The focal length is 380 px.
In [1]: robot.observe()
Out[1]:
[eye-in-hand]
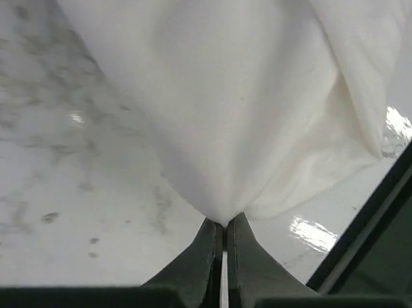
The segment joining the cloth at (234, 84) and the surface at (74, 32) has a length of ten centimetres.
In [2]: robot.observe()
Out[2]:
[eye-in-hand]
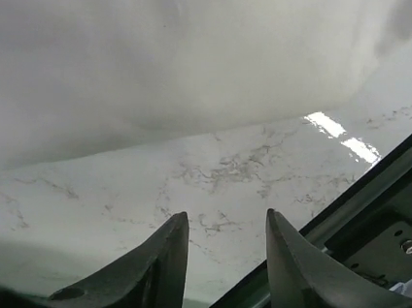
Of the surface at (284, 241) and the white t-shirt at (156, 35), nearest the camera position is the surface at (284, 241).
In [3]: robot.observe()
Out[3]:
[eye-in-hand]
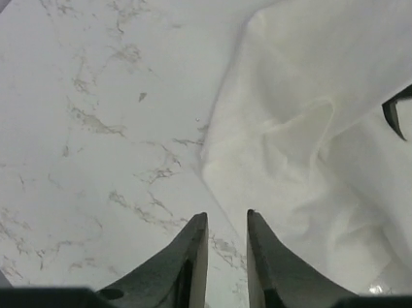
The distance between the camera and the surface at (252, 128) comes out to thirty-six centimetres.
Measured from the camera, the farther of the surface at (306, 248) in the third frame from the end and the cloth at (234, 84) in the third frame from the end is the surface at (306, 248) in the third frame from the end.
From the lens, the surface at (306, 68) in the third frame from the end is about twenty centimetres away.
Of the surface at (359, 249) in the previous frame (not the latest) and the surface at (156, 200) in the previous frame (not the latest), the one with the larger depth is the surface at (359, 249) in the previous frame (not the latest).
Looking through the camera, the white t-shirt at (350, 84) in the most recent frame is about thirty-three centimetres away.
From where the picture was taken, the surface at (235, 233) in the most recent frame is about thirty-eight centimetres away.
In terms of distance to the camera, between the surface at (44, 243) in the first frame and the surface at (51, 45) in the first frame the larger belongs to the surface at (44, 243) in the first frame.
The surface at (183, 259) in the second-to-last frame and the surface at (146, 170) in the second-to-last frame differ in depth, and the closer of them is the surface at (183, 259) in the second-to-last frame.
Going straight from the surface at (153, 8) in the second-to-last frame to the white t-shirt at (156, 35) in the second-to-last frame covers one centimetre.
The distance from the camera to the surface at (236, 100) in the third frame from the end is twenty centimetres.
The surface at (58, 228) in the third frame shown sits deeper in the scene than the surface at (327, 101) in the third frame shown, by eleven centimetres.
